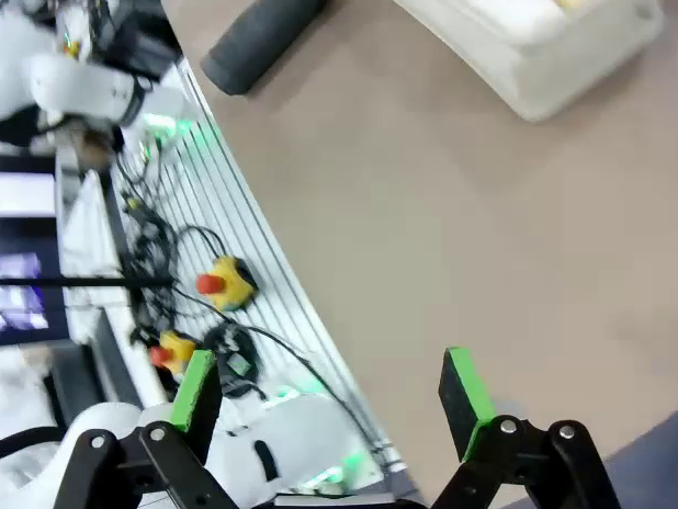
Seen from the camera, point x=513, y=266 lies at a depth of 0.351 m.
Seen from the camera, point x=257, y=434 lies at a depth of 0.508 m.
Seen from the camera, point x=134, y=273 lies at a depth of 0.949 m.
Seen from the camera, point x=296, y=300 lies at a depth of 0.681 m.
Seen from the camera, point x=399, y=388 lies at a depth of 0.409 m.
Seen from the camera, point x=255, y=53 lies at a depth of 0.486 m.
